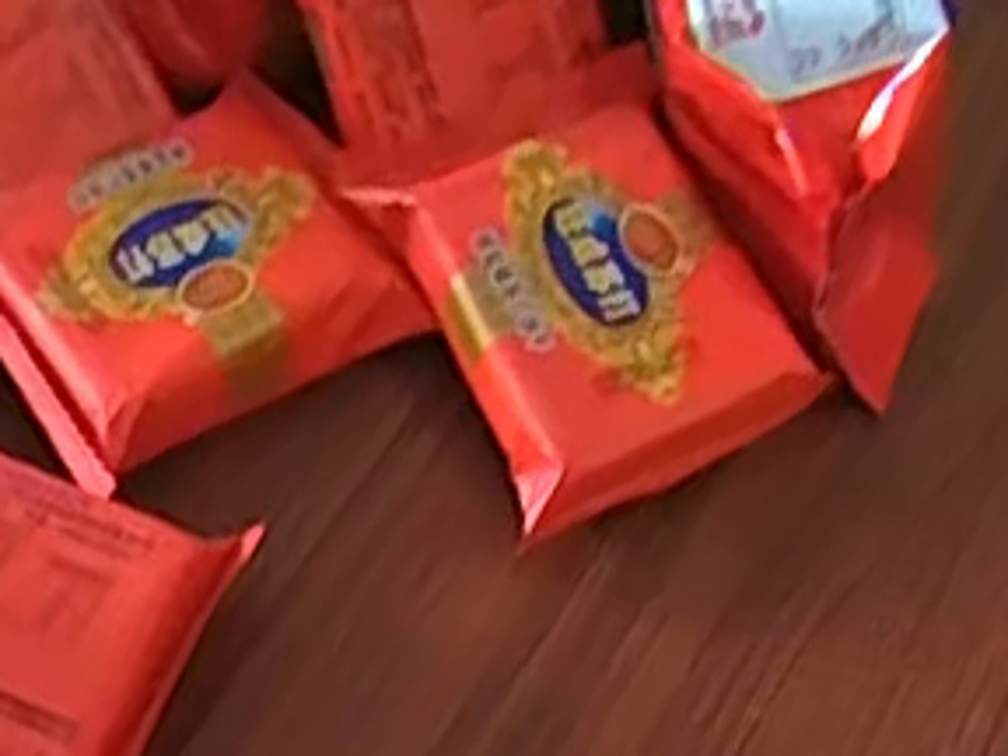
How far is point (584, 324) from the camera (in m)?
0.36
